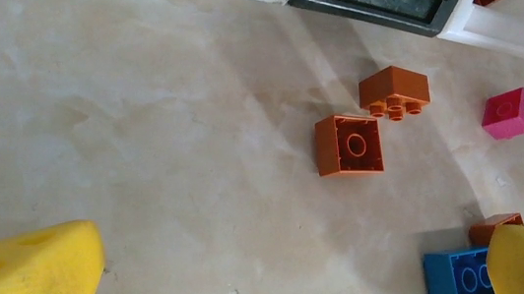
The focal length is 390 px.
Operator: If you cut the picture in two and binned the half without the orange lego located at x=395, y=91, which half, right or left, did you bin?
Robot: left
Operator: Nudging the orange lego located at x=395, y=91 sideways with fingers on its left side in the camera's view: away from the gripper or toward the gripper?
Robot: away from the gripper
